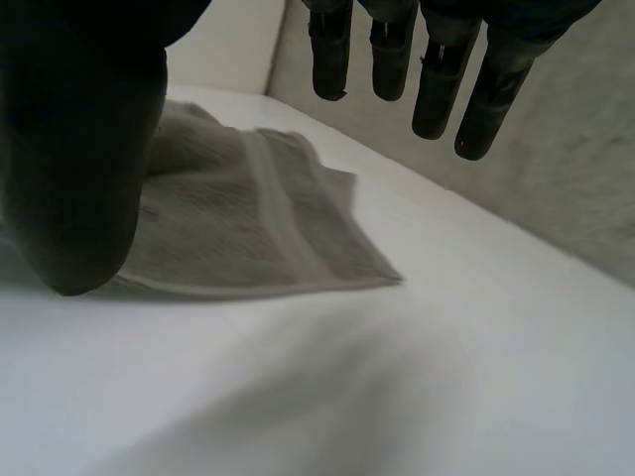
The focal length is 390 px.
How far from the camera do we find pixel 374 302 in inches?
13.00

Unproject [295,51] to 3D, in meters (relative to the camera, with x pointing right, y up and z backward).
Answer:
(-0.042, 0.416, -0.881)

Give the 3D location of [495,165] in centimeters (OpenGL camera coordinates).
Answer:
(29.4, 11.3, -63.1)

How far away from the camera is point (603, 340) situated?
1.314 ft

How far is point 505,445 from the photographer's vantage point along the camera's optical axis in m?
0.246

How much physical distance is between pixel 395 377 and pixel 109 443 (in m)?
0.178

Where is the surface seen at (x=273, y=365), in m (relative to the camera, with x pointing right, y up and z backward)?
(-0.025, -0.082, -0.244)

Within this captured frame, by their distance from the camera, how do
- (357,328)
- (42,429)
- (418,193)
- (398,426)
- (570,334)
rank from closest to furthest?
1. (42,429)
2. (398,426)
3. (357,328)
4. (570,334)
5. (418,193)

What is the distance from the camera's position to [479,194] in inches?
25.78

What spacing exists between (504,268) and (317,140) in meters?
0.412

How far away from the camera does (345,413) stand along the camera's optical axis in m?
0.233

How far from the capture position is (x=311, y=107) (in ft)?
2.864

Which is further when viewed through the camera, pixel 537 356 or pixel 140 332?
pixel 537 356

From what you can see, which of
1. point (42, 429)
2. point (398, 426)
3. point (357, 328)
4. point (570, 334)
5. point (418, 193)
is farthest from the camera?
point (418, 193)

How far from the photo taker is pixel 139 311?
9.77 inches

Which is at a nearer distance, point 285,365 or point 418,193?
point 285,365

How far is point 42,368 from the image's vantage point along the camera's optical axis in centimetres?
20.2

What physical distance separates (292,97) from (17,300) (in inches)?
30.47

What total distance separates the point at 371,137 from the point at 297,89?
0.236 meters

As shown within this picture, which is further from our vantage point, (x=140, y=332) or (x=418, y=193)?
(x=418, y=193)

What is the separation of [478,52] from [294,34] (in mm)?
431

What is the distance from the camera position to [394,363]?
0.929 ft

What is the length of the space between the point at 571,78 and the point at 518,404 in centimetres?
48.2
